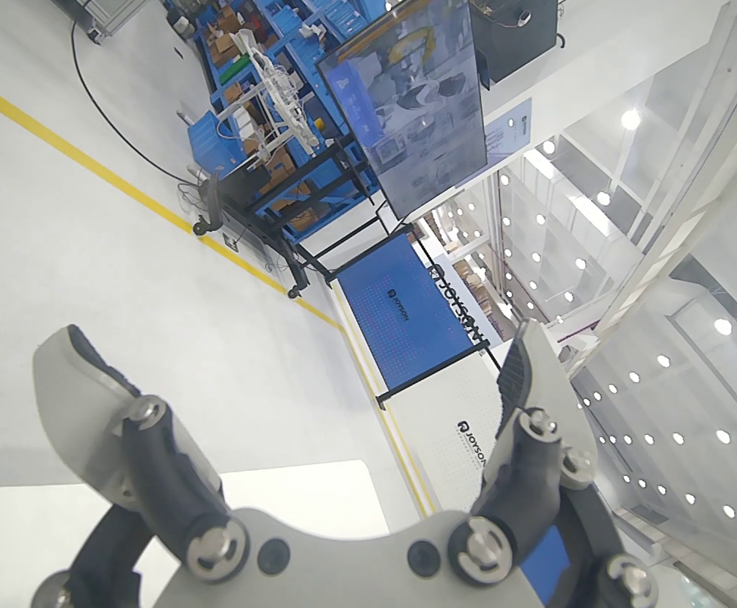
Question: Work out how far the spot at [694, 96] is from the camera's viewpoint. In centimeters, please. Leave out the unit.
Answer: 336.2

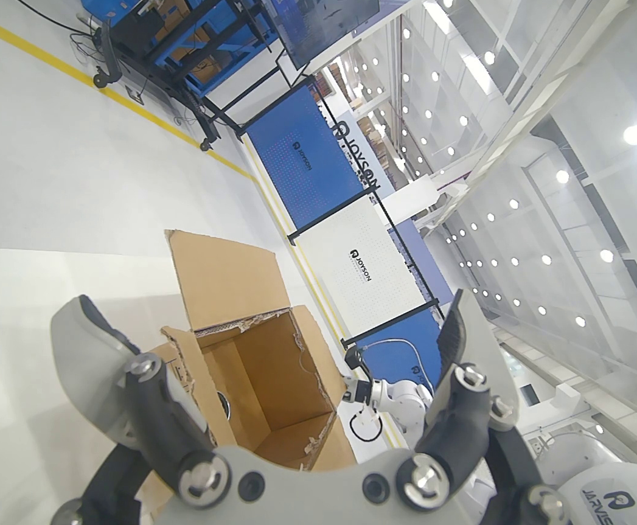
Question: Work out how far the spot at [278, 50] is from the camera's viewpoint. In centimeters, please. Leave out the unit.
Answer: 257.9

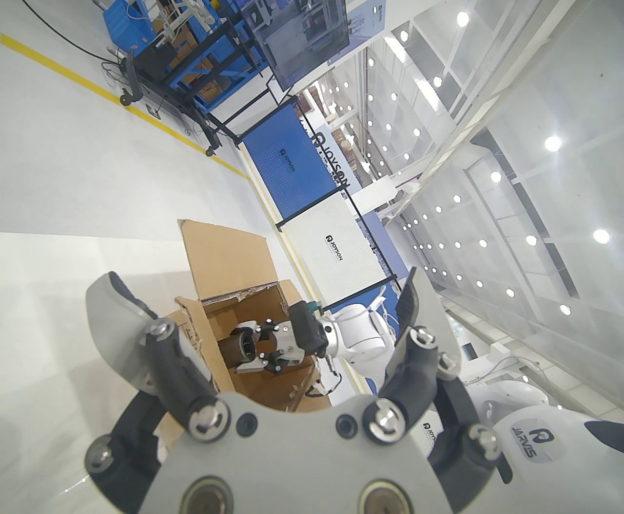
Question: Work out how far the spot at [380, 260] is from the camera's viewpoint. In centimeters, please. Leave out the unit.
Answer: 326.3

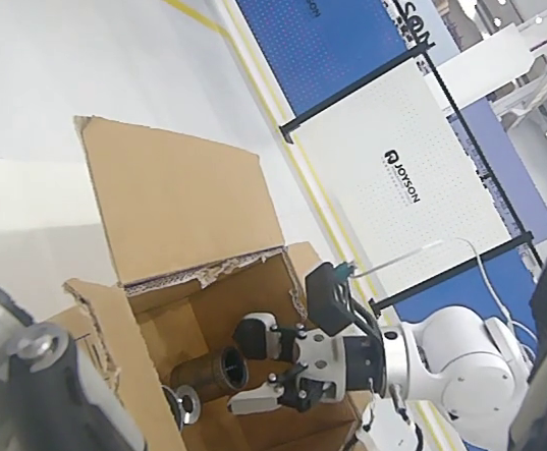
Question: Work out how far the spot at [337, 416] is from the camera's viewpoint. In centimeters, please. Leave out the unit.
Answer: 61.4

